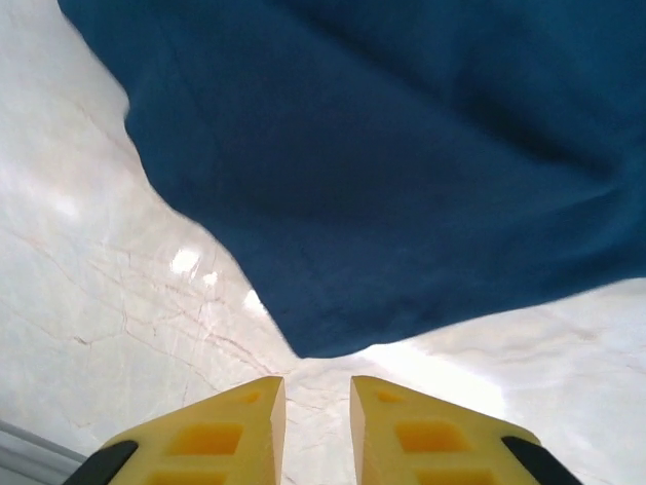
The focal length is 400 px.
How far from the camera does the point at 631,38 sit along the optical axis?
124mm

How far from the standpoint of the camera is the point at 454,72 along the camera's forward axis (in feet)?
0.412

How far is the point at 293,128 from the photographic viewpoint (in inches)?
5.02

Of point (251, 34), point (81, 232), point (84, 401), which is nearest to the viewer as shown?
point (251, 34)

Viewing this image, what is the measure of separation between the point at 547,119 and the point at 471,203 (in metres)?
0.036

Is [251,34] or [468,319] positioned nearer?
[251,34]

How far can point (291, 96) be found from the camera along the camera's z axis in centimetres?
12.5

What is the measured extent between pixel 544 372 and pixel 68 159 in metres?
0.193

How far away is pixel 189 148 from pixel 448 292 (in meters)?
0.101

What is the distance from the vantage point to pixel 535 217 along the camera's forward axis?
0.134m

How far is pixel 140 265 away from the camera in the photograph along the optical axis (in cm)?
14.9

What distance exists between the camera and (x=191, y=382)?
6.39 inches

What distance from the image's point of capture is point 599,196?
134 mm

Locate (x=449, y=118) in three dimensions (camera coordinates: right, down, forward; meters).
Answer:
(0.039, -0.039, 0.126)

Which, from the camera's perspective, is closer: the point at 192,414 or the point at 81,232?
the point at 192,414

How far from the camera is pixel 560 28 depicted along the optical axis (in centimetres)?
12.4

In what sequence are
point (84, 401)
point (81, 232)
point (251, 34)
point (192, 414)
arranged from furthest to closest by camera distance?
1. point (84, 401)
2. point (81, 232)
3. point (251, 34)
4. point (192, 414)

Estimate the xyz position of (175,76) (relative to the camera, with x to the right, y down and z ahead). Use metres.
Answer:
(-0.047, -0.053, 0.127)

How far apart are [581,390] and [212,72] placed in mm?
179

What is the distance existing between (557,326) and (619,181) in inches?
2.17

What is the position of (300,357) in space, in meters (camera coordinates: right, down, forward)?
(-0.009, 0.045, 0.157)

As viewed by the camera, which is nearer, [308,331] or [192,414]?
[192,414]

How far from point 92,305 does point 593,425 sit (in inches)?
8.04
